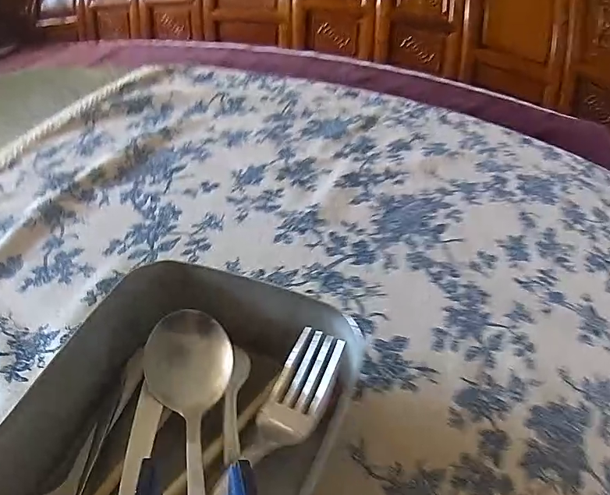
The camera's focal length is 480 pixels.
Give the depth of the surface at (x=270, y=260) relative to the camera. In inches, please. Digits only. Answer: 12.9
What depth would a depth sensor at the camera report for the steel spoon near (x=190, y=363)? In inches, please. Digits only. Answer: 8.3
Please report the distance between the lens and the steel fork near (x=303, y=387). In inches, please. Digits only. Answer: 8.5
